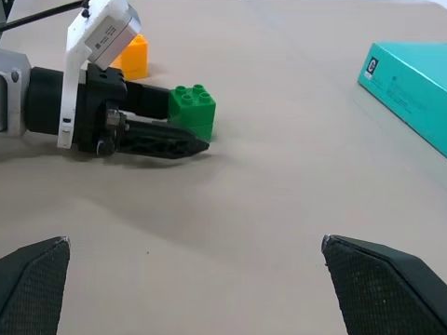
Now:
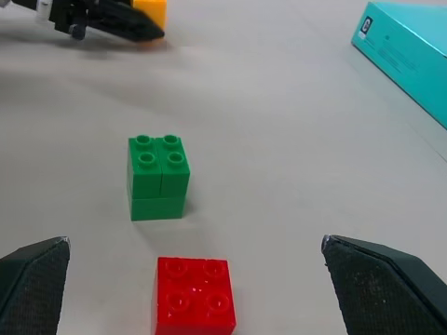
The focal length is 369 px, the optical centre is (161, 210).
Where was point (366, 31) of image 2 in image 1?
[372, 71]
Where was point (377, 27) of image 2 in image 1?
[383, 68]
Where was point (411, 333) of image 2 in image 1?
on the gripper
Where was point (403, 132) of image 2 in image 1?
[418, 175]
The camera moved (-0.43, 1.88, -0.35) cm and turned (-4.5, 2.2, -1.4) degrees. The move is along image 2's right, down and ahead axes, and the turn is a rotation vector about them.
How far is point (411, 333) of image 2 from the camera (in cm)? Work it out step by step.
In image 1: it moves with the camera, so can't triangulate
Depth by eye ≈ 6.7 cm
